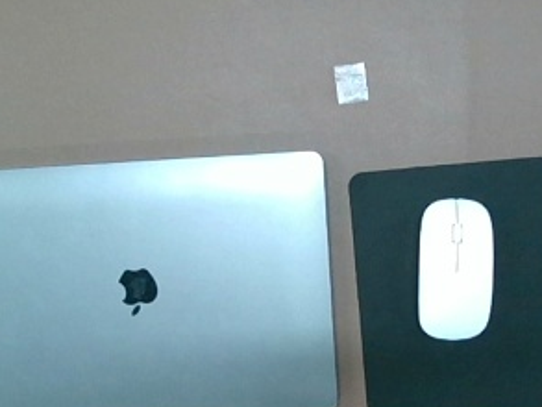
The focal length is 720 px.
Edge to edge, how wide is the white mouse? 2.3in
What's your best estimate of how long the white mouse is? 4.5in
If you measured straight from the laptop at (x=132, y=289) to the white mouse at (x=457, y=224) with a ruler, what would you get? 10.5in
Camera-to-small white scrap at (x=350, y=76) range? 22.1in
